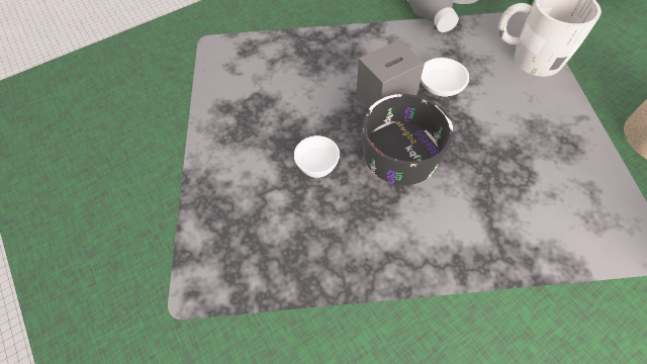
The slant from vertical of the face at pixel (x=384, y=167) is 3°.
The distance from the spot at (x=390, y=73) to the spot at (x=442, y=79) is 0.113 m.
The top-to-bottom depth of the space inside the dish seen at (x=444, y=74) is 0.012 m.
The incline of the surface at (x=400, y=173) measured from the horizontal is 87°.
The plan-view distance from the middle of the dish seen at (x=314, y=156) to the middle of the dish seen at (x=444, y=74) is 0.209 m.
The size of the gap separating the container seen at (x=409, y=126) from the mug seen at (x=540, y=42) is 0.172 m.
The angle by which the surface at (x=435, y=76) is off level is 0°.
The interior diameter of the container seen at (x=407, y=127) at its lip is 0.091 m.
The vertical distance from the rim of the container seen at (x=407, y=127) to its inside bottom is 0.042 m.
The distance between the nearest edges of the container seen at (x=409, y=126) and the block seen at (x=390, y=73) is 0.008 m.
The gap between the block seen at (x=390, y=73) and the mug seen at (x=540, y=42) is 0.149 m.
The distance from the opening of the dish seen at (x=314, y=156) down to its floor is 0.015 m.
